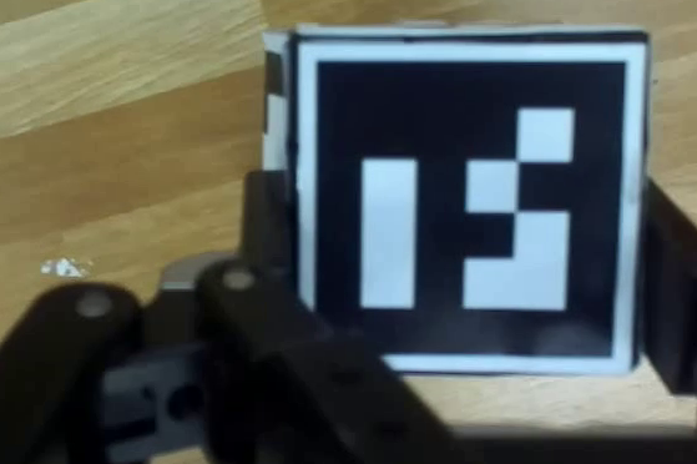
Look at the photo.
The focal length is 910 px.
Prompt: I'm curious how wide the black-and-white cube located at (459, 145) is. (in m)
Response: 0.055 m

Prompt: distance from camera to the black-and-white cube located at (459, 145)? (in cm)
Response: 14.6 cm

